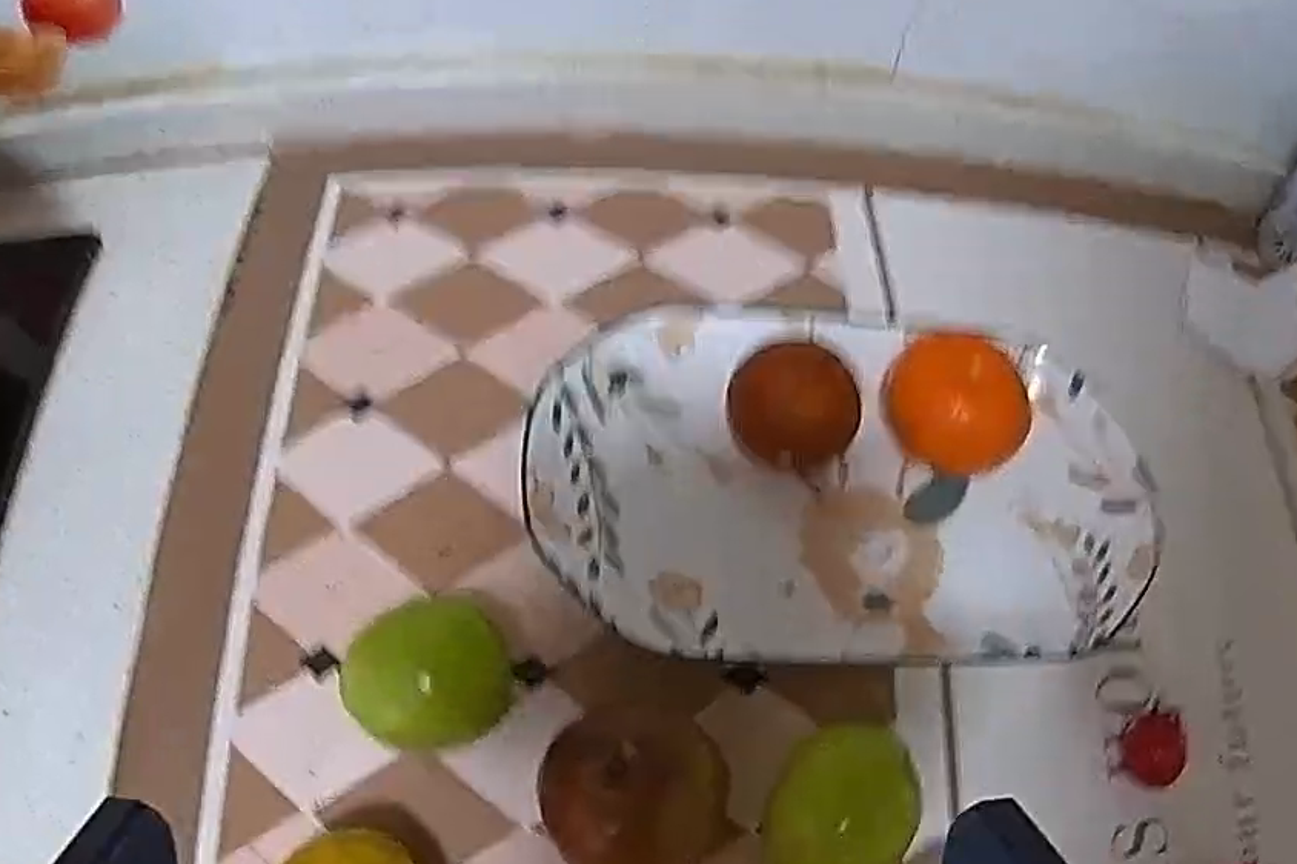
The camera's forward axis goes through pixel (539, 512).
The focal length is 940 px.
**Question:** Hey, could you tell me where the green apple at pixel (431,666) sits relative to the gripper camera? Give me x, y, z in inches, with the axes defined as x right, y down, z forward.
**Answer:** (-1.7, 1.8, 12.5)

